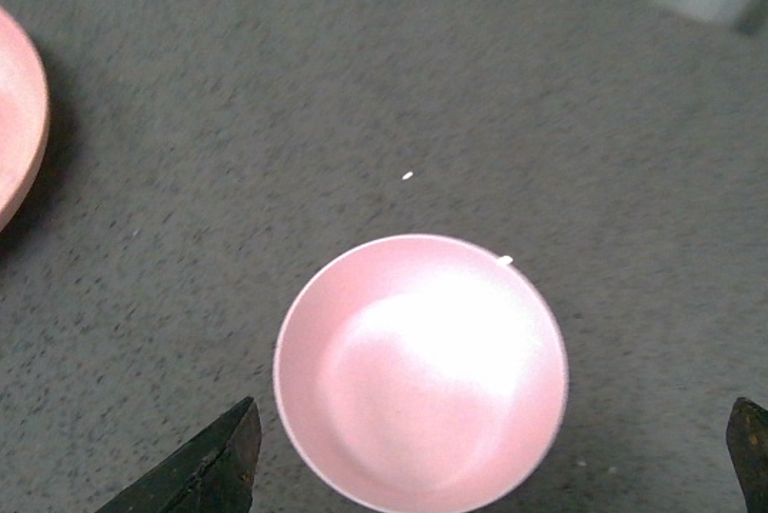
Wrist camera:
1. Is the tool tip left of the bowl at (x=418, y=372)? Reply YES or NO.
NO
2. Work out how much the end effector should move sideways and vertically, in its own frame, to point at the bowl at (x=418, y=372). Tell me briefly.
You'd move 1.7 cm left and 10.3 cm down.
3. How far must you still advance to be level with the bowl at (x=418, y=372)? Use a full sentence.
The gripper's remaining advance to be level with the bowl at (x=418, y=372) is 14.0 cm.
